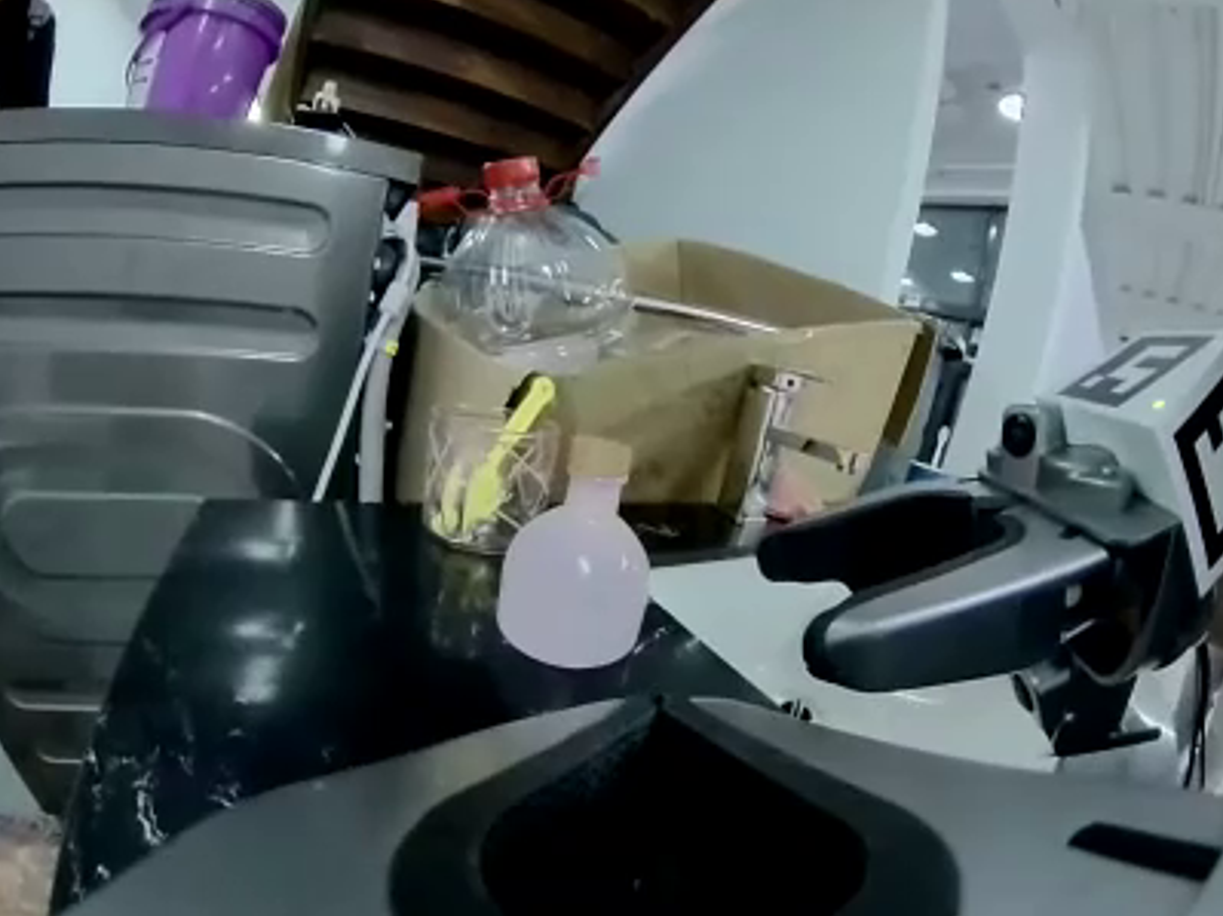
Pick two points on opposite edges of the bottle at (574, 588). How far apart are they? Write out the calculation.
True size ≈ 10.8 cm
Endpoints: (561, 669), (598, 448)
Size in the image = √((598 − 561)² + (669 − 448)²) = 224 px
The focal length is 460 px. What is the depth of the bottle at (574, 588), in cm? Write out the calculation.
Distance from the camera = focal length × true size / size in the image = 460 × 10.8 / 224 = 22.2 cm
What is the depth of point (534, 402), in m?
0.357
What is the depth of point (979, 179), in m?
2.755
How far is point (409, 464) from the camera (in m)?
0.537
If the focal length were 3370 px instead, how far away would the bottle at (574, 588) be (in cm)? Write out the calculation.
Distance from the camera = focal length × true size / size in the image = 3370 × 10.8 / 224 = 162.5 cm
